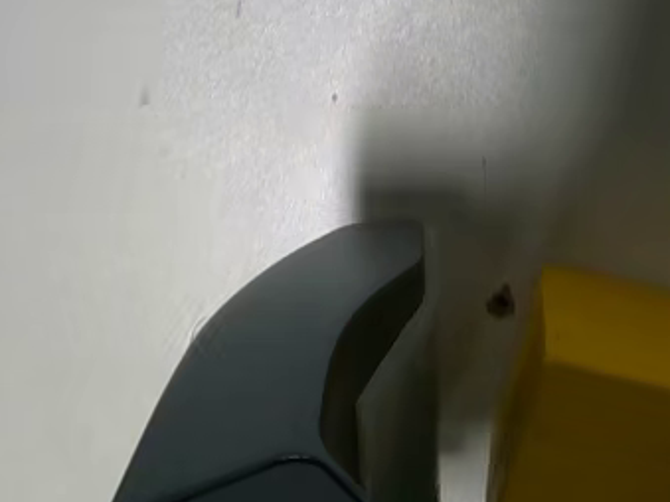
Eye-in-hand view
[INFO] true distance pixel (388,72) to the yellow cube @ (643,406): 2.9 inches
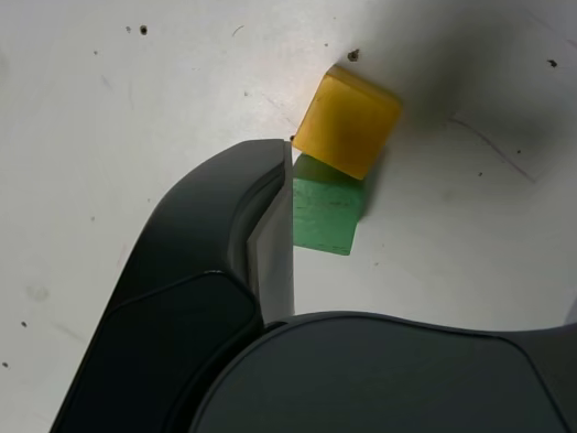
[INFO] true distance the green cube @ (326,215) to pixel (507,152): 4.2 inches
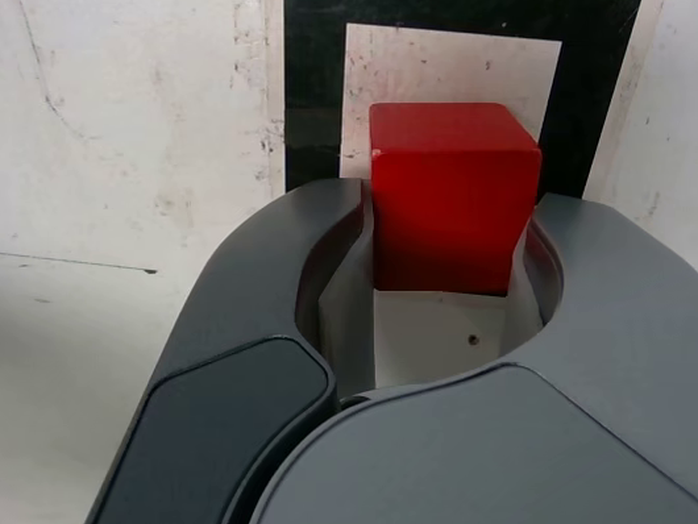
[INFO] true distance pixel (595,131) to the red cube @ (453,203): 2.7 inches
